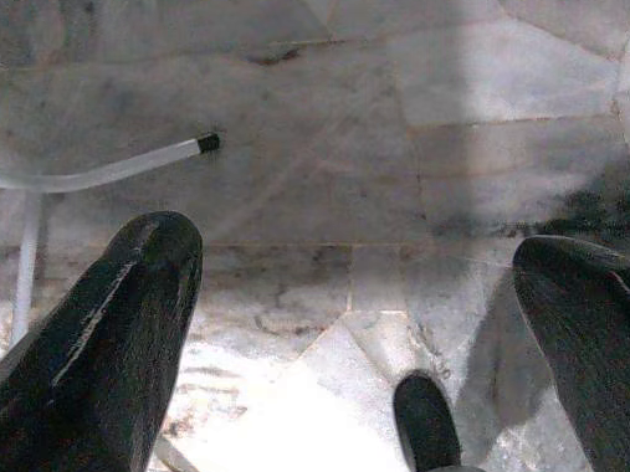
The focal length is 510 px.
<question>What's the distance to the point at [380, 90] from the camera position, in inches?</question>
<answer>27.1 in.</answer>
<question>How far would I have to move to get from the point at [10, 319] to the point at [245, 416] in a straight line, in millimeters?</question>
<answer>382 mm.</answer>
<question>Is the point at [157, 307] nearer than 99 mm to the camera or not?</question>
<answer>Yes.</answer>
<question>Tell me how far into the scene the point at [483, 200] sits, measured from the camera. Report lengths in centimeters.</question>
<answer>63.7 cm.</answer>
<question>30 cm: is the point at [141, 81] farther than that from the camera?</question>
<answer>Yes.</answer>
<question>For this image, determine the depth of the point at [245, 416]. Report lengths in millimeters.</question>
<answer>652 mm.</answer>
